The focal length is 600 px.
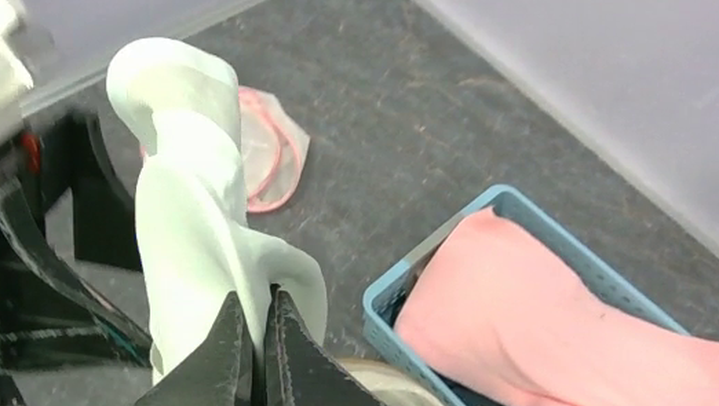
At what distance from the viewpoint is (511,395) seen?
546 millimetres

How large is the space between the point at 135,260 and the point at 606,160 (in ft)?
2.03

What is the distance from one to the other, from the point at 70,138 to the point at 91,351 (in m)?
0.13

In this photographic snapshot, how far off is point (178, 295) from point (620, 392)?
0.47 meters

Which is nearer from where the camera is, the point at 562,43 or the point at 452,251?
the point at 452,251

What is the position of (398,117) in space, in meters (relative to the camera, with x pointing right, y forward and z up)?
(0.046, 0.779, 0.107)

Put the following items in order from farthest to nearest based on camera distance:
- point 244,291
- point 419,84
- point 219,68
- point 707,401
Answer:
1. point 419,84
2. point 707,401
3. point 219,68
4. point 244,291

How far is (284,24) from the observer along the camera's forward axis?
2.757ft

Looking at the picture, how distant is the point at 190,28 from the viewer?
2.667ft

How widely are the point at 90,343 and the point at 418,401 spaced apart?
293 millimetres

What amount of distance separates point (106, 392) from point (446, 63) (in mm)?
596

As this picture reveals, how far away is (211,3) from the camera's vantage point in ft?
2.95

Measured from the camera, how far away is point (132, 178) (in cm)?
67.4

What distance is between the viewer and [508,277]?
0.56m

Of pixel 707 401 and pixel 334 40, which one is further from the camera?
pixel 334 40

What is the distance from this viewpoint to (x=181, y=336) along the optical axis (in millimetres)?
160

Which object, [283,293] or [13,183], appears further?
[13,183]

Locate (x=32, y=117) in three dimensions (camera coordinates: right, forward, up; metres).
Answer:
(-0.409, 0.699, 0.108)

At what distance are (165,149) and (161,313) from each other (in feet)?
0.17

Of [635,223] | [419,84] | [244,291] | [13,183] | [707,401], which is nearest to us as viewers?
[244,291]

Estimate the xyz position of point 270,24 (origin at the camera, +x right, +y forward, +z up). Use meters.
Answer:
(-0.126, 0.837, 0.250)

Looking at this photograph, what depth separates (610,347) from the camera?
55.4cm

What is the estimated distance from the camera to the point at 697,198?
749 mm
